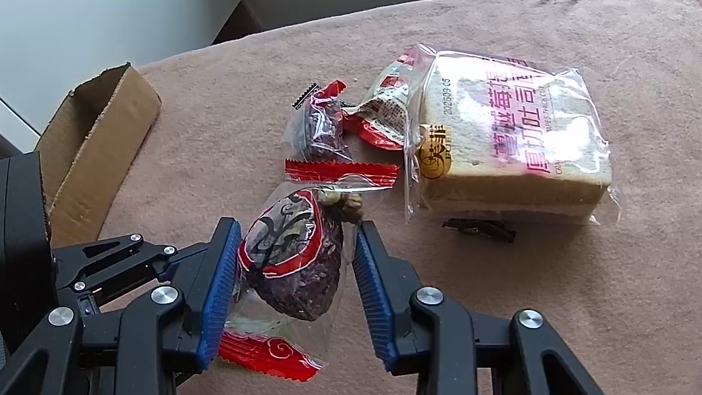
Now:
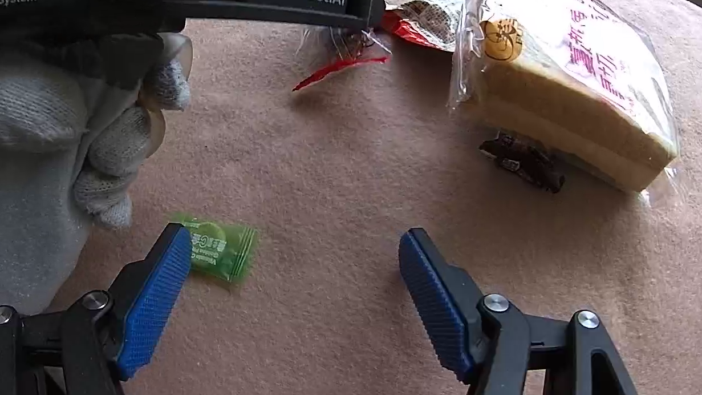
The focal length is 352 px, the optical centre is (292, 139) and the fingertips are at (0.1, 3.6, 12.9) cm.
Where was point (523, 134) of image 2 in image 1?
[473, 213]
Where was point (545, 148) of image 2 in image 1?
[494, 215]
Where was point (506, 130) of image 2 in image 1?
[457, 215]
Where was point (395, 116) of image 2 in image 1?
[372, 210]
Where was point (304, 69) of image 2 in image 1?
[294, 185]
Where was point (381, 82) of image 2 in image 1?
[357, 183]
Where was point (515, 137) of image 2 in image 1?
[467, 216]
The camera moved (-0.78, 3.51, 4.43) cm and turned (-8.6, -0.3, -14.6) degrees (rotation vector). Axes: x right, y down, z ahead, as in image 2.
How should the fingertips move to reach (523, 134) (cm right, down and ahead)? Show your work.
Same point in image 1: (473, 213)
Lens distortion: too large to triangulate
Depth by eye ≈ 11.0 cm
Right of the camera ≈ 8.6 cm
Down from the camera ≈ -0.1 cm
From the fingertips = (right, down, depth) - fingertips = (8.6, -0.1, 11.0) - (0.1, 3.6, 12.9) = (8.5, -3.7, -1.9) cm
Between the fingers? no
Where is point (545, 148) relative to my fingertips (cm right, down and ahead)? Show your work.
Same point in image 1: (494, 215)
Lens distortion: too large to triangulate
Depth by eye ≈ 11.4 cm
Right of the camera ≈ 10.1 cm
Down from the camera ≈ 0.4 cm
From the fingertips = (right, down, depth) - fingertips = (10.1, 0.4, 11.4) - (0.1, 3.6, 12.9) = (10.0, -3.2, -1.5) cm
Between the fingers? no
